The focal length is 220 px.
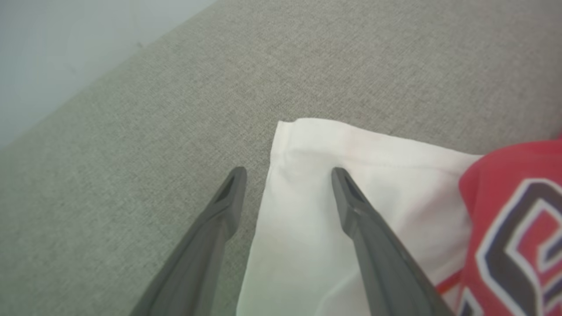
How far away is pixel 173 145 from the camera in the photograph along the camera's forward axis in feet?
0.394

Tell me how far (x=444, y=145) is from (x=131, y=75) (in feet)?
0.703

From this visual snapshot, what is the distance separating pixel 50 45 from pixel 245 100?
274 millimetres

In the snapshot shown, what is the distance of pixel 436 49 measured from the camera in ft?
0.514

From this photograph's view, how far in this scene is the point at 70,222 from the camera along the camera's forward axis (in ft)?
0.333

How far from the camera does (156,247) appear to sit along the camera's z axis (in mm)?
97

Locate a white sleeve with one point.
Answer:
[394,175]

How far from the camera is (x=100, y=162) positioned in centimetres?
11.6

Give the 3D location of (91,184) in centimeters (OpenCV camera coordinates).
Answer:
(-10.2, 1.0, 11.0)

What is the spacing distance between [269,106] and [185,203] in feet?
0.245

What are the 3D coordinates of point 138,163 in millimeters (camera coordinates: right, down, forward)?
(-79, -2, 115)

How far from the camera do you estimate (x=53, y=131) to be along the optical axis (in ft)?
0.426

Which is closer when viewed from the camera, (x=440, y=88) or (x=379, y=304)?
(x=379, y=304)

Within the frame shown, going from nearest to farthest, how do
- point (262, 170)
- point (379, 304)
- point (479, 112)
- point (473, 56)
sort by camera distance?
point (379, 304)
point (262, 170)
point (479, 112)
point (473, 56)

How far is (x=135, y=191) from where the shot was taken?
10.8cm

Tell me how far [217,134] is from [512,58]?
0.235 metres

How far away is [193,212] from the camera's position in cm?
10.4
